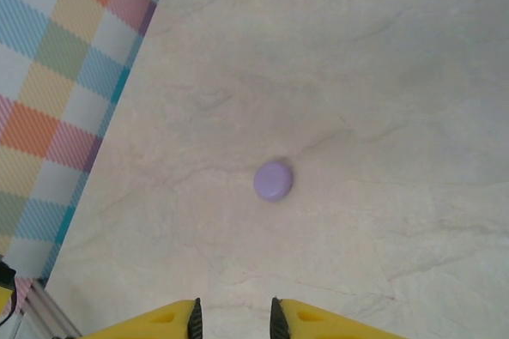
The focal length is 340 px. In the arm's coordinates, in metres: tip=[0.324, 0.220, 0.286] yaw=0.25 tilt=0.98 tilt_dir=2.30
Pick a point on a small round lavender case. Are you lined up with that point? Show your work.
Small round lavender case: at (272, 181)
Spot straight below the gripper: (409, 318)
Offset right in the image ≈ -0.121 m
Offset up in the image ≈ 0.158 m
Image right, in the arm's axes = (cos(yaw), sin(yaw)) = (cos(0.25), sin(0.25)) = (0.969, 0.247)
Image up, in the arm's axes = (-sin(yaw), cos(yaw)) = (-0.247, 0.969)
Move = offset right · image right + offset up · image up = -0.121 · (0.969, 0.247) + 0.158 · (-0.247, 0.969) = (-0.156, 0.123) m
Target = tip + move = (0.324, 0.220) + (-0.156, 0.123) = (0.168, 0.343) m
Length of the move = √((-0.156)² + 0.123²) = 0.199 m
Lined up (within 0.02 m)? 0.199 ≥ 0.02, so no
